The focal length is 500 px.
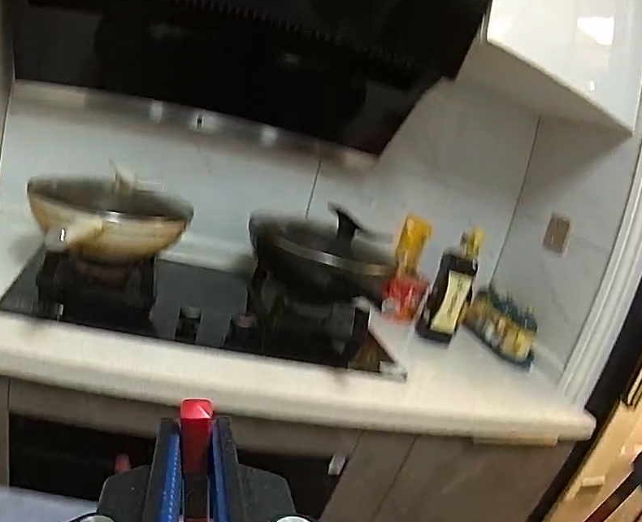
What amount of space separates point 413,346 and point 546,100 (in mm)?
727

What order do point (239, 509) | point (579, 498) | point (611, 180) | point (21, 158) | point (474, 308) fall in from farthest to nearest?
point (579, 498), point (474, 308), point (611, 180), point (21, 158), point (239, 509)

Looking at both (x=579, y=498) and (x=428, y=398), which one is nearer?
(x=428, y=398)

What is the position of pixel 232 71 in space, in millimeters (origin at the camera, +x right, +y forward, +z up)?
(-173, 1016, 411)

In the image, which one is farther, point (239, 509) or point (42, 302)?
point (42, 302)

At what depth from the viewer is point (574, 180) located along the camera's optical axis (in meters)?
1.258

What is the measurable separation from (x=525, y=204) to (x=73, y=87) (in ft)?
4.199

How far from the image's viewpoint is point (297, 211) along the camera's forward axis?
129.0cm

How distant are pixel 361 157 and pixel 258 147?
261mm

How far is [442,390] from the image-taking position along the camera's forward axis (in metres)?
0.950

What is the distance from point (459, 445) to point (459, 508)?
0.209m

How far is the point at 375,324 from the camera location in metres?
1.190

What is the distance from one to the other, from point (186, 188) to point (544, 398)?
1.007m

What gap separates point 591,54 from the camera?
3.112ft

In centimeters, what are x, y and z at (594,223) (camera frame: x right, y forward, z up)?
(72.7, 117.0, 10.9)

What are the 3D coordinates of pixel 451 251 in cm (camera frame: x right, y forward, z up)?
(31.2, 116.2, 2.5)

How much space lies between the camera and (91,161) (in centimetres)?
109.4

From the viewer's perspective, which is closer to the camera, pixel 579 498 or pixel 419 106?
pixel 419 106

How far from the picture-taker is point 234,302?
3.418 ft

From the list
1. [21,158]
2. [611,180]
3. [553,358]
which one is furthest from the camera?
[553,358]

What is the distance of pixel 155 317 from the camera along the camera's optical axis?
0.855 metres

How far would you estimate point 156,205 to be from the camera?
87.2 centimetres

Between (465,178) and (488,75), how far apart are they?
1.091ft
